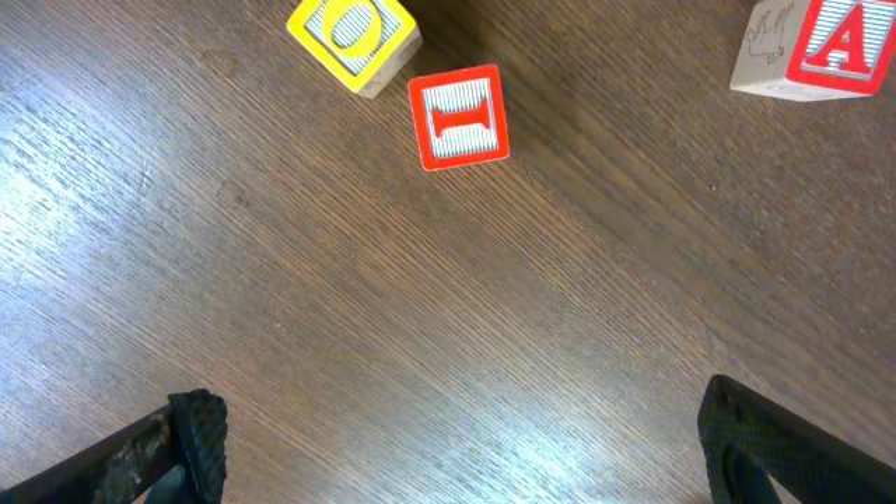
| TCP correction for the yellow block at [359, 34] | left: 27 mm; up: 71 mm |
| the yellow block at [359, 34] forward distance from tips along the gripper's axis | 88 mm |
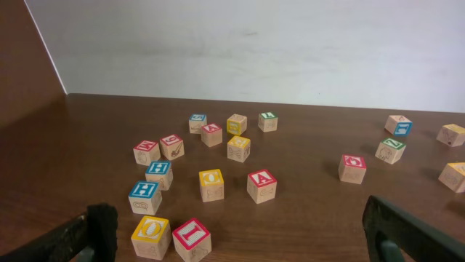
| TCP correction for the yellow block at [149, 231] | left: 87 mm; down: 132 mm |
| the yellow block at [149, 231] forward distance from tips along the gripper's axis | 105 mm |
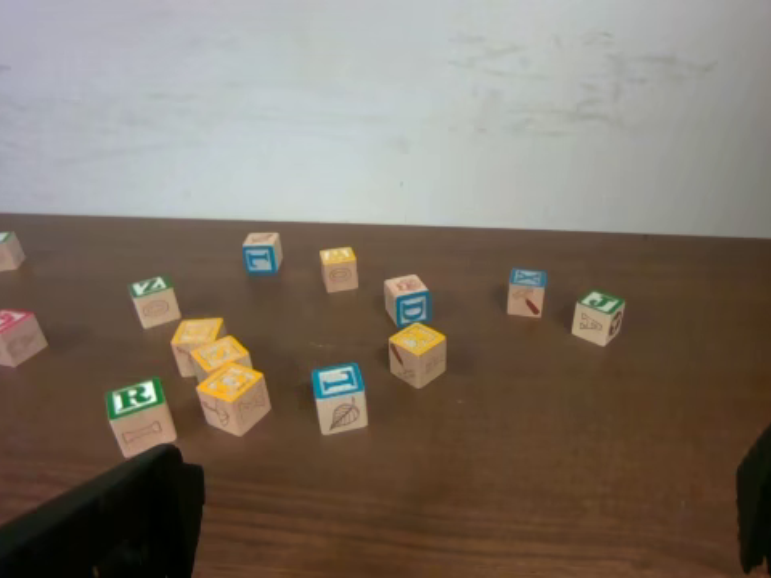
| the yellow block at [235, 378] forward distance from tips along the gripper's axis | 208 mm |
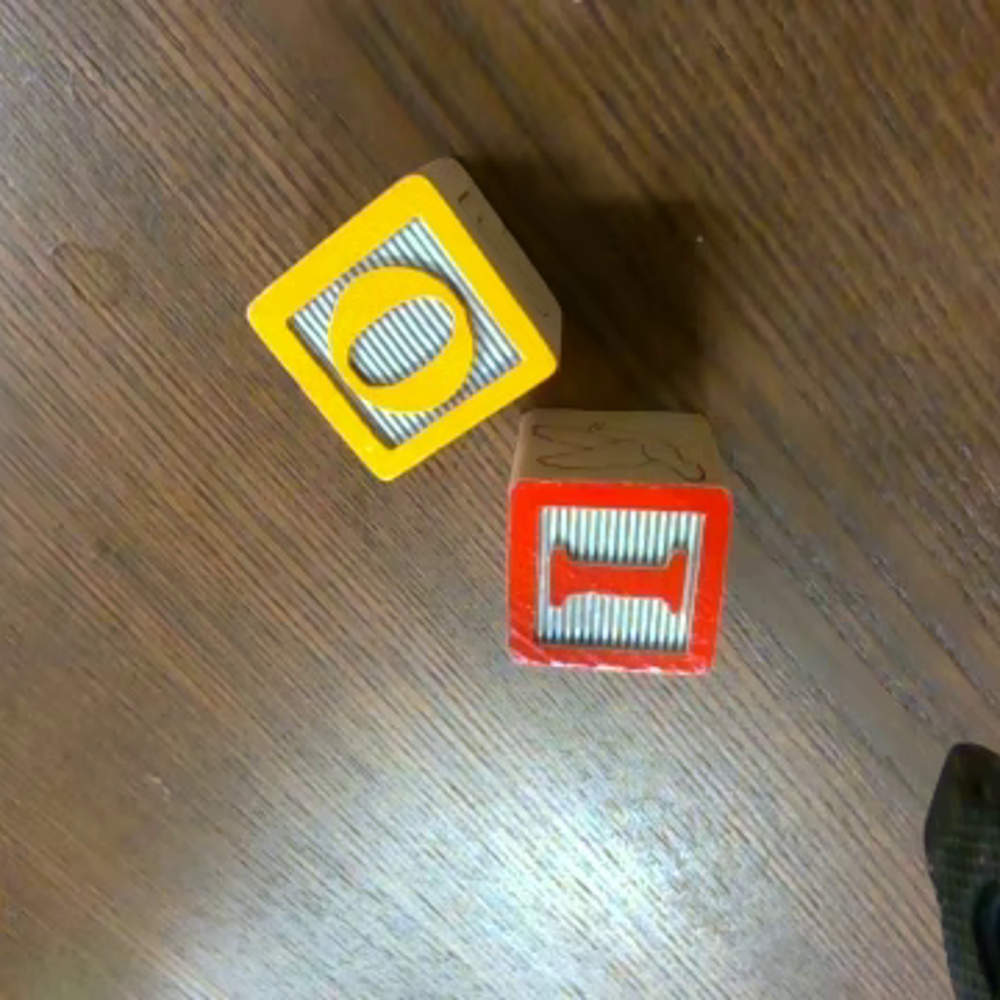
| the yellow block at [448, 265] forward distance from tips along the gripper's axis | 43 mm |
